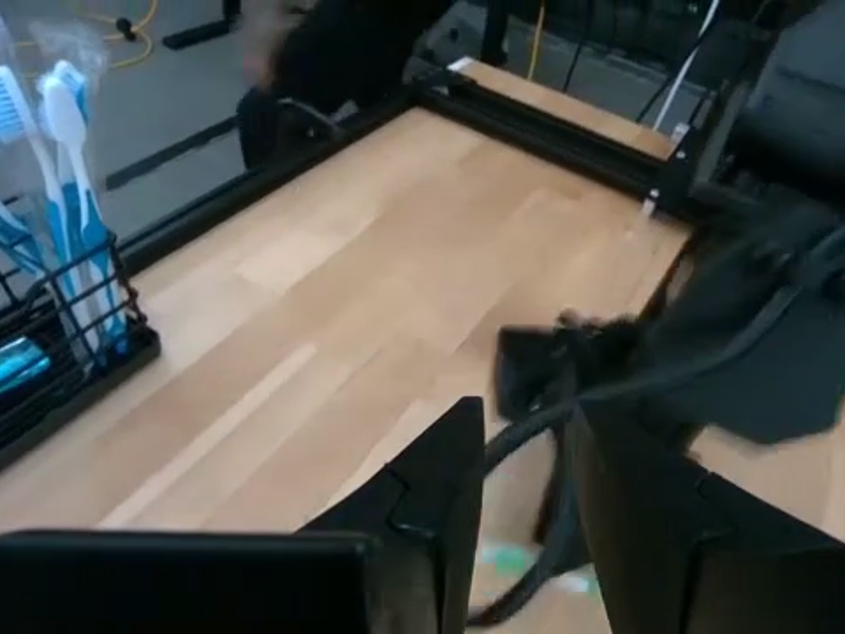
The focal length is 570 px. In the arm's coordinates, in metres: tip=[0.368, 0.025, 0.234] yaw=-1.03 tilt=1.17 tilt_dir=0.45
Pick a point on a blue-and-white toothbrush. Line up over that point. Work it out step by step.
Blue-and-white toothbrush: at (64, 85)
Where the gripper would land: below the image
Error right in the image ≈ -0.193 m
Error up in the image ≈ 0.197 m
Image right, in the arm's axes = (cos(yaw), sin(yaw)) = (cos(-1.03), sin(-1.03)) = (0.515, -0.857)
Image up, in the arm's axes = (-sin(yaw), cos(yaw)) = (0.857, 0.515)
Move = error right × image right + error up × image up = -0.193 × (0.515, -0.857) + 0.197 × (0.857, 0.515) = (0.069, 0.267) m
Goal = tip + move = (0.368, 0.025) + (0.069, 0.267) = (0.437, 0.292) m
Distance to move = √(0.069² + 0.267²) = 0.276 m
Lined up before moving (within 0.02 m)? 0.276 ≥ 0.02, so no
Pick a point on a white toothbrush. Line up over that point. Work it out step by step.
White toothbrush: at (0, 95)
Where the gripper would land: below the image
Error right in the image ≈ -0.216 m
Error up in the image ≈ 0.188 m
Image right, in the arm's axes = (cos(yaw), sin(yaw)) = (cos(-1.03), sin(-1.03)) = (0.515, -0.857)
Image up, in the arm's axes = (-sin(yaw), cos(yaw)) = (0.857, 0.515)
Move = error right × image right + error up × image up = -0.216 × (0.515, -0.857) + 0.188 × (0.857, 0.515) = (0.050, 0.282) m
Goal = tip + move = (0.368, 0.025) + (0.050, 0.282) = (0.418, 0.307) m
Distance to move = √(0.050² + 0.282²) = 0.286 m
Lined up before moving (within 0.02 m)? 0.286 ≥ 0.02, so no
